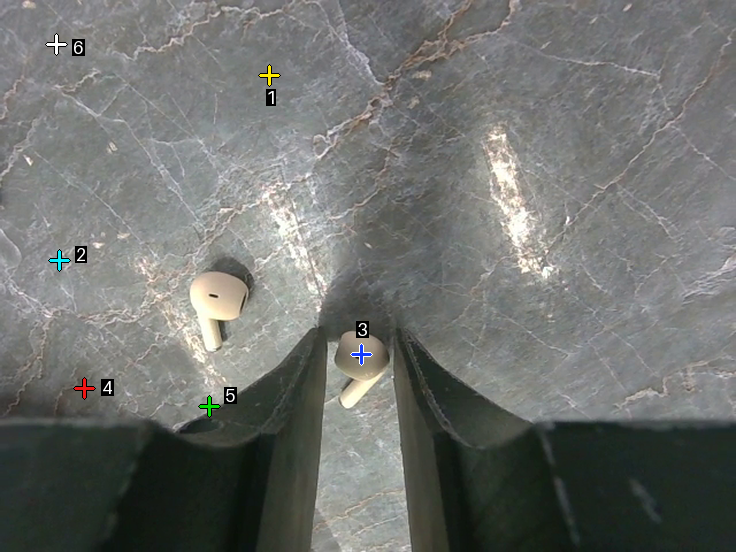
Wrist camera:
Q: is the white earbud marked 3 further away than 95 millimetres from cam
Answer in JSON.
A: {"estimate": true}
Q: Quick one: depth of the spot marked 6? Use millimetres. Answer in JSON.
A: {"estimate_mm": 129}
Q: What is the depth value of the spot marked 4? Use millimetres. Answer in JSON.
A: {"estimate_mm": 178}
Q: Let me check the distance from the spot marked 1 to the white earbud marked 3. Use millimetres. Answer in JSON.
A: {"estimate_mm": 89}
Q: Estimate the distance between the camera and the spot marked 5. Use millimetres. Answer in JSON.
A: {"estimate_mm": 173}
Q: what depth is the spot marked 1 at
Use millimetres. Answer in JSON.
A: {"estimate_mm": 125}
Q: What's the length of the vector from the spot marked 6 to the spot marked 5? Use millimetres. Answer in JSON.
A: {"estimate_mm": 129}
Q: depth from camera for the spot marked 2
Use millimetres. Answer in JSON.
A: {"estimate_mm": 157}
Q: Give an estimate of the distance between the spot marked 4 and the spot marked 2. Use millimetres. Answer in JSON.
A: {"estimate_mm": 55}
